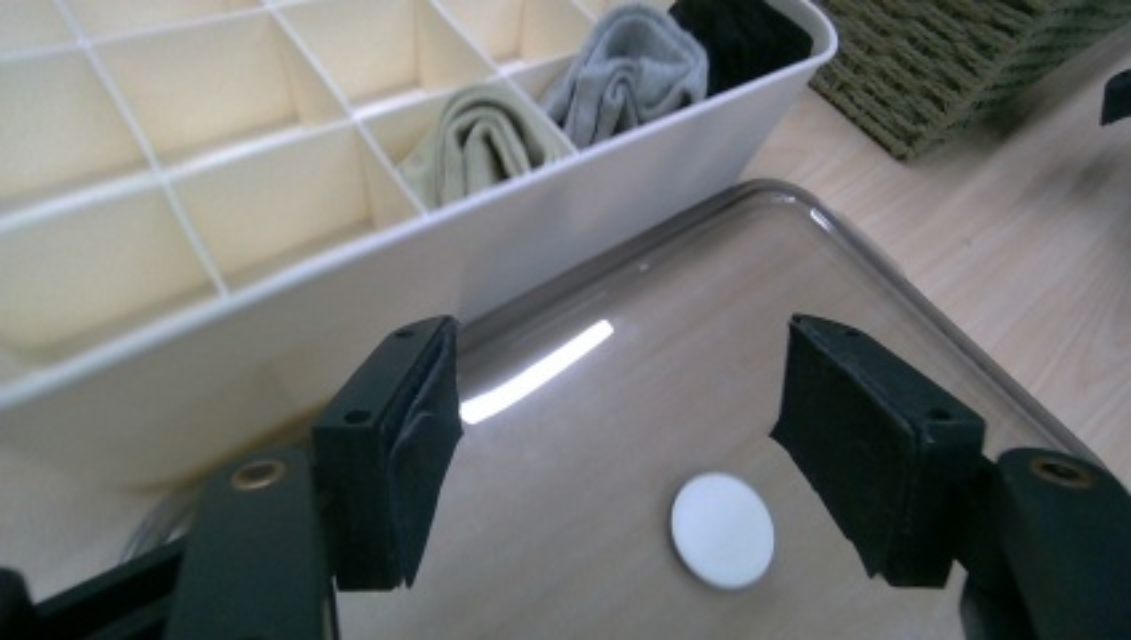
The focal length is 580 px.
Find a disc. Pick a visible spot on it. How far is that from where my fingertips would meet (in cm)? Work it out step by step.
Where the fingertips would meet: pixel (615, 358), depth ≈ 11.4 cm
Disc: pixel (721, 529), depth ≈ 18.5 cm
Forward = object depth - fingertip depth = 18.5 - 11.4 = 7.1 cm
Right of the fingertips ≈ 4.0 cm
Down from the fingertips ≈ 6.0 cm
Straight-line distance = sqrt(forward^2 + right^2 + down^2) = sqrt(7.1^2 + 4.0^2 + 6.0^2) = 10.1 cm
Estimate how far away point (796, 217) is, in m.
0.275
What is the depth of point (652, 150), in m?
0.182
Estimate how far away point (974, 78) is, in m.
0.272
